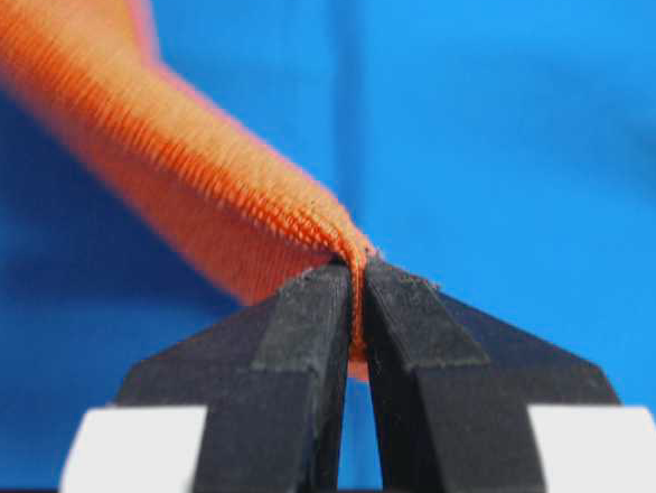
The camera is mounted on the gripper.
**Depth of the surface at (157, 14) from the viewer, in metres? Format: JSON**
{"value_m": 0.317}

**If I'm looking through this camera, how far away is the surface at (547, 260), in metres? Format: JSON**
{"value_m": 0.321}

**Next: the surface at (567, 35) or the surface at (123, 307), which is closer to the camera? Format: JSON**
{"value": "surface at (123, 307)"}

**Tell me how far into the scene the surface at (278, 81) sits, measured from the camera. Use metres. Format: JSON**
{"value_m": 0.320}

